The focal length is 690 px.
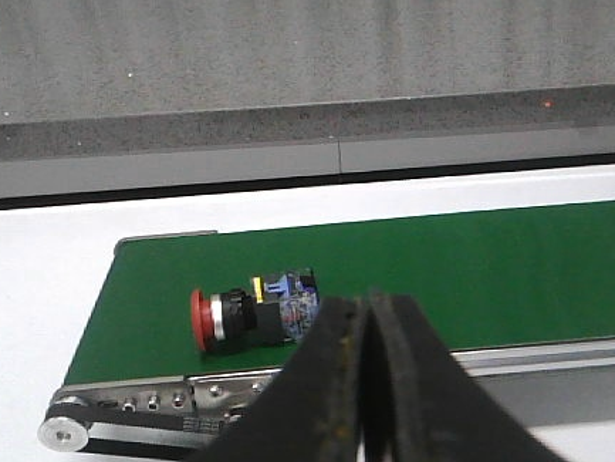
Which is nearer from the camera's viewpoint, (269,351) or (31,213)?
(269,351)

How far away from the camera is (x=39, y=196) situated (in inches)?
29.90

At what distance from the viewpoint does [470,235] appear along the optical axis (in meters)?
0.520

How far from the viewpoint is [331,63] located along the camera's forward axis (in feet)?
2.534

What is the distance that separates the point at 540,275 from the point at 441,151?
0.272 m

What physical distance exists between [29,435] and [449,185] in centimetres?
43.6

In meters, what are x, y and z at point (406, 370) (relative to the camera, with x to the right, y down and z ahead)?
(0.013, 0.018, 0.091)

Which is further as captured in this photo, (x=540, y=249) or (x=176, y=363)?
(x=540, y=249)

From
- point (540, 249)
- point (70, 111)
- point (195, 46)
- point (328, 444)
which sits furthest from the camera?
point (195, 46)

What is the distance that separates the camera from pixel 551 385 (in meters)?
0.484

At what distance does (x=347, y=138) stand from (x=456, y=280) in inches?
10.64

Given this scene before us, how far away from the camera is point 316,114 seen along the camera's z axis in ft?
2.266

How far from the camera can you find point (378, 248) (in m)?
0.520

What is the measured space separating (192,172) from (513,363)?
1.386ft

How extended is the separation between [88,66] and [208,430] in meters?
0.545

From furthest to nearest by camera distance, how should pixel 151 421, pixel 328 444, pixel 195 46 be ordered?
pixel 195 46
pixel 151 421
pixel 328 444

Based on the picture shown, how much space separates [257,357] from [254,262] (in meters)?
0.098

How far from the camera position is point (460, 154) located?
0.720m

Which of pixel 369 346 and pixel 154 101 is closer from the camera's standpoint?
pixel 369 346

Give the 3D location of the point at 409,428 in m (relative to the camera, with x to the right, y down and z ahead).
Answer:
(0.011, 0.022, 0.078)

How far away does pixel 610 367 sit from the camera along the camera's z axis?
0.428 meters

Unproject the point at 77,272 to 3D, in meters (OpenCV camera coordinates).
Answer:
(-0.205, 0.036, 0.652)

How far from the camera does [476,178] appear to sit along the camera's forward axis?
0.719 metres
